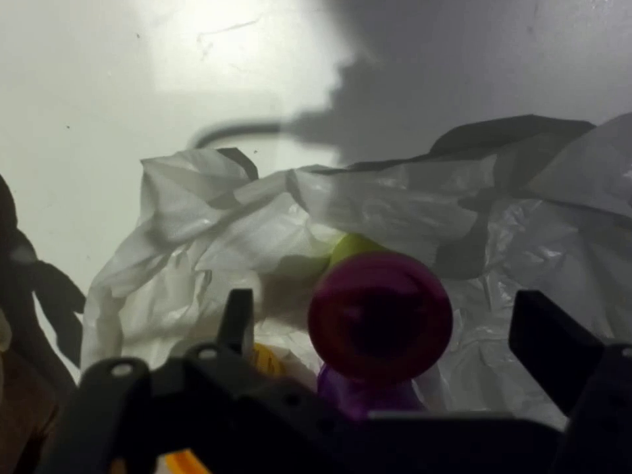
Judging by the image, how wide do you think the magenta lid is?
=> 50 millimeters
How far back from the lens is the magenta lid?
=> 168 millimeters
